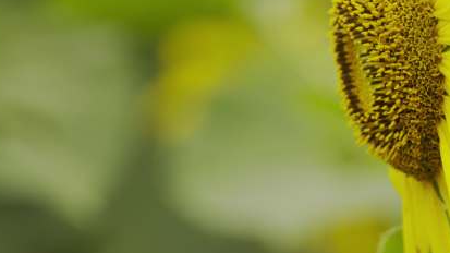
**Of the blurred yellow flower in background seen at (x=194, y=72) and the disk floret seen at (x=390, y=58), which sits deeper in the scene? Tell me briefly.**
The blurred yellow flower in background, by depth.

**Between the disk floret seen at (x=390, y=58) and the blurred yellow flower in background seen at (x=194, y=72), how far is it? [meters] Tell me briefly.**
Somewhere around 1.67 meters.

